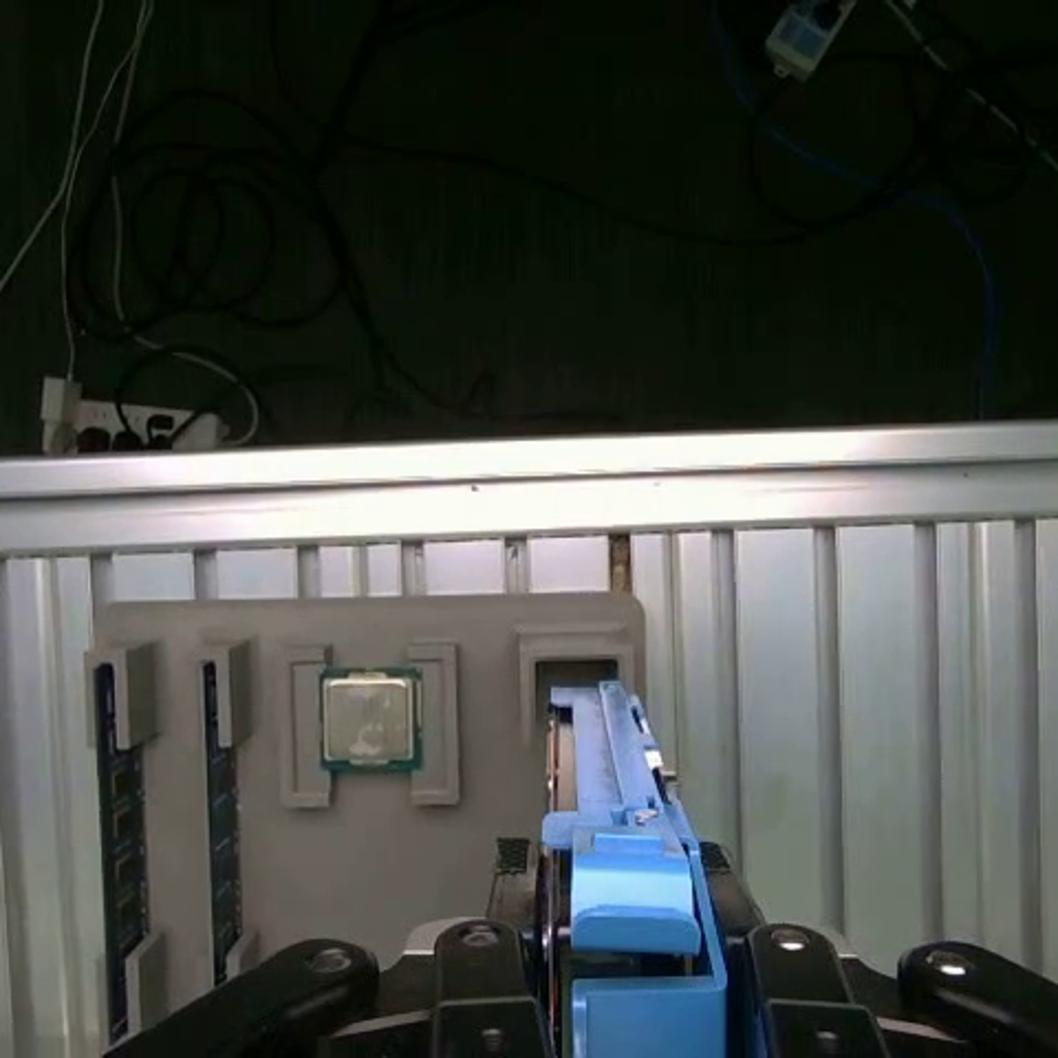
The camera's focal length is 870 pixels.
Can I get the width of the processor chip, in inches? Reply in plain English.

Somewhere near 1.4 inches.

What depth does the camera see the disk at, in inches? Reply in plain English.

The disk sits about 7.1 inches away.

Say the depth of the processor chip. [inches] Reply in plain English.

Maybe 12.4 inches.

